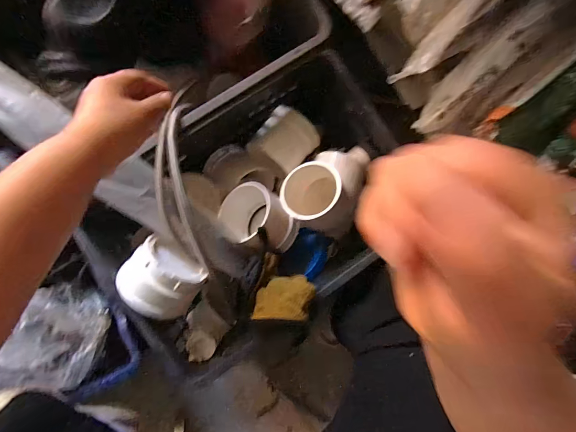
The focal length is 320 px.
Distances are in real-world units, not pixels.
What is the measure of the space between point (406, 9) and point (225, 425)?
83.5cm

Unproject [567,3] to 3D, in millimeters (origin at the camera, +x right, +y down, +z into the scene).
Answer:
(308, -233, 354)

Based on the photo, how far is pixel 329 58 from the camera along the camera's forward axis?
21.49 inches

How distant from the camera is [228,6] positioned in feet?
1.821

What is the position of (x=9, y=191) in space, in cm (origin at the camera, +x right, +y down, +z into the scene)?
(-18.6, -1.6, 21.5)

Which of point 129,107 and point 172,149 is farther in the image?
point 172,149

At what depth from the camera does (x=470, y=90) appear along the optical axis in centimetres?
33.2

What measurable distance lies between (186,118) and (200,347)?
36.8 centimetres

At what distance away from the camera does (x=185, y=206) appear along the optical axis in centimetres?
45.2

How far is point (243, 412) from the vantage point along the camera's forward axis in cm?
72.0

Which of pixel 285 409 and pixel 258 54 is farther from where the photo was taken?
pixel 285 409

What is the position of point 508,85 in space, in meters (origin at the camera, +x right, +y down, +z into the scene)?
(0.248, -0.147, 0.362)

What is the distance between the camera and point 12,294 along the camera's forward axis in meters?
0.217

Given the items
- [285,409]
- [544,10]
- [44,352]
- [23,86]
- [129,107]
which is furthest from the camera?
[285,409]

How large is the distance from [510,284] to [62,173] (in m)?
0.288

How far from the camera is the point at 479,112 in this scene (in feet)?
1.206

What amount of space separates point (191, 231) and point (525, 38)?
456 mm

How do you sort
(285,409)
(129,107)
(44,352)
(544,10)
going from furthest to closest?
(285,409)
(44,352)
(544,10)
(129,107)

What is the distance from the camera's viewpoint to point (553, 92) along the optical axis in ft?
1.107

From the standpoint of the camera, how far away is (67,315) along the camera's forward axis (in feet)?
1.757

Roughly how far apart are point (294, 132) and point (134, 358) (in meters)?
0.481

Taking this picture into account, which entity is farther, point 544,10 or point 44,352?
point 44,352

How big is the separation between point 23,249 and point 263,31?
0.519 metres
